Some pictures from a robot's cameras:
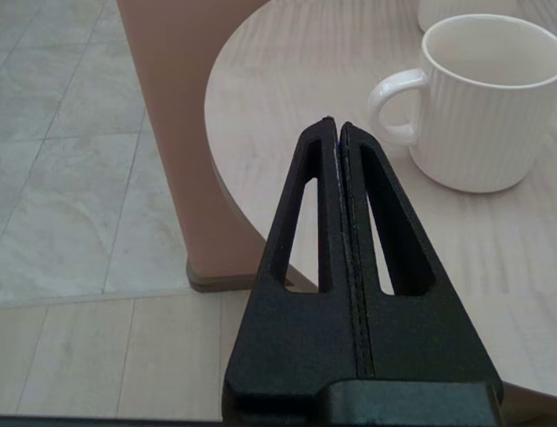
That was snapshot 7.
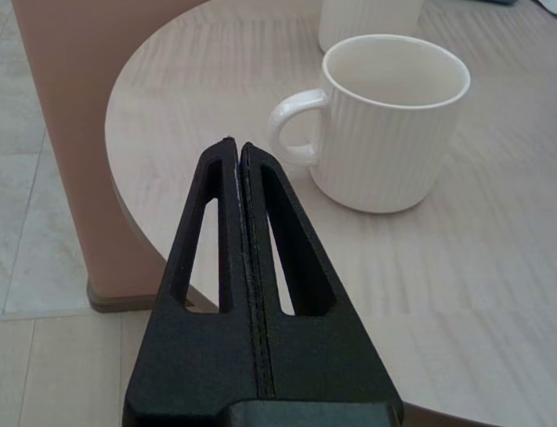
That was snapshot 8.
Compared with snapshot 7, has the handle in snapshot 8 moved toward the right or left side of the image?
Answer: left
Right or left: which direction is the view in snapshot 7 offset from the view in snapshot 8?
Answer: left
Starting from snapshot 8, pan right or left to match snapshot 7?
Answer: left
